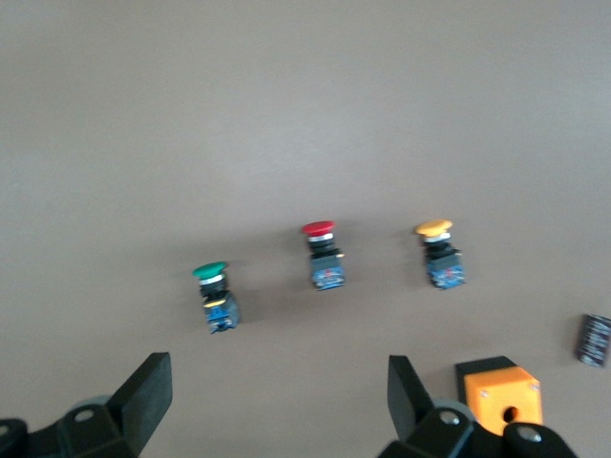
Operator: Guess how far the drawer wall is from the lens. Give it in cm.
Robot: no drawer wall visible
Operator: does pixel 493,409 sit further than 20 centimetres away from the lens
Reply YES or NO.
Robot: YES
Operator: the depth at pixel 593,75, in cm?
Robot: approximately 44.7 centimetres
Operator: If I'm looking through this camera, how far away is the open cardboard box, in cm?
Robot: not in this picture
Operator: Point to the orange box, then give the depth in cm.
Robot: 502,396, 42.7 centimetres
